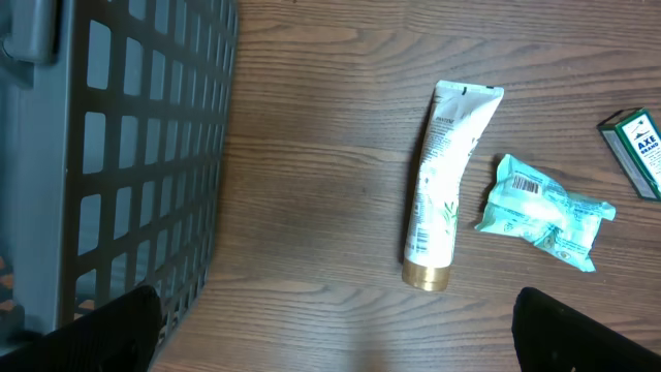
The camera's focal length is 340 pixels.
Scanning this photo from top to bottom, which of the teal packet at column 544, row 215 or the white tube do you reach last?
The teal packet

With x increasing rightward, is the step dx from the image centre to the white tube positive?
Yes

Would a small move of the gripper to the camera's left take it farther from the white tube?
Yes

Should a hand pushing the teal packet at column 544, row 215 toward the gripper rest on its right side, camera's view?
Yes

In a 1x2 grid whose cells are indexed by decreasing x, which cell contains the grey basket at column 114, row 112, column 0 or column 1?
Column 1

